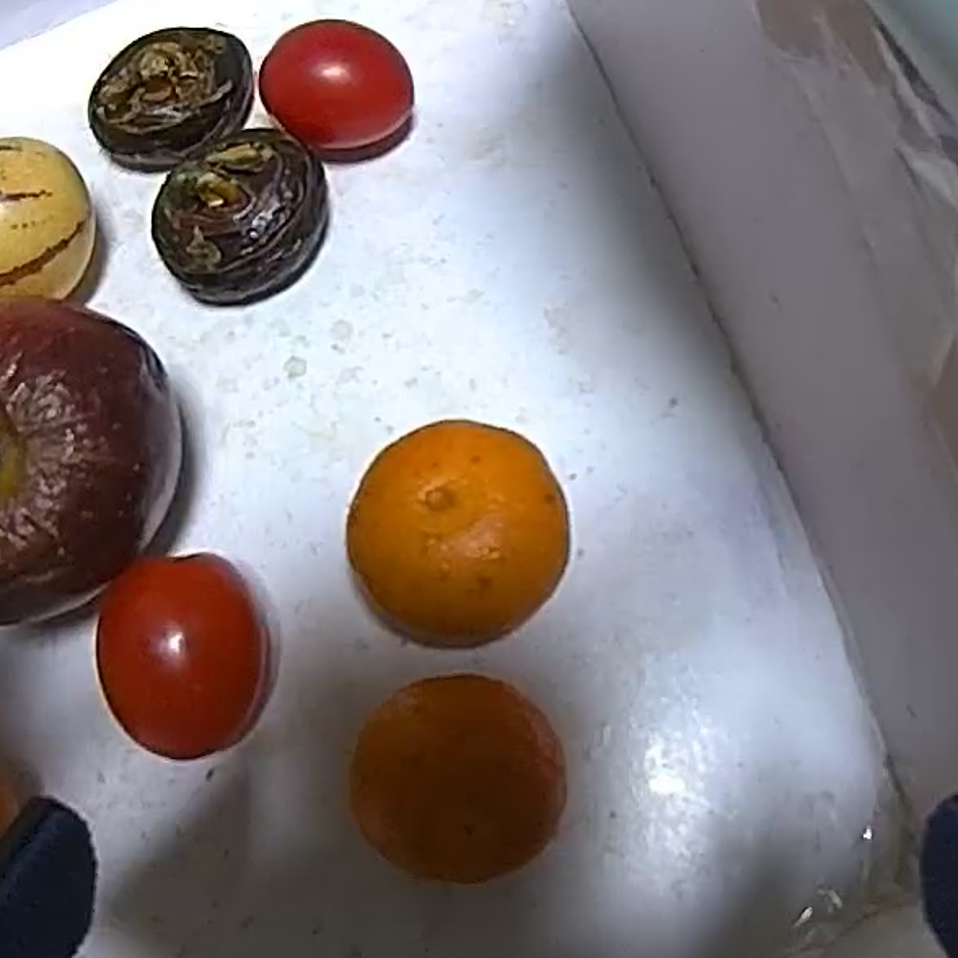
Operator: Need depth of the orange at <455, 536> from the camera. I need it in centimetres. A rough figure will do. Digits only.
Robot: 18
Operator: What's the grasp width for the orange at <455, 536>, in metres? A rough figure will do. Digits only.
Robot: 0.04
